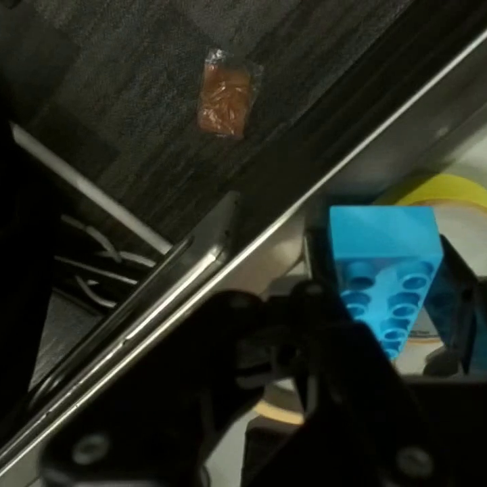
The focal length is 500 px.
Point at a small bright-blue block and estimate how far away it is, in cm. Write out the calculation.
Location: (385, 242)
Edge pixels: (338, 282), (431, 282)
Size in pixels = 431 − 338 = 93 px
Physical size ≈ 2.9 cm
Distance = focal length × physical size ÷ size in pixels = 500 × 2.9 ÷ 93 = 15.6 cm
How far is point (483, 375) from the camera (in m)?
0.118
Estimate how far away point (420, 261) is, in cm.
15.2
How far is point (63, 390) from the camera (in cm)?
24.9
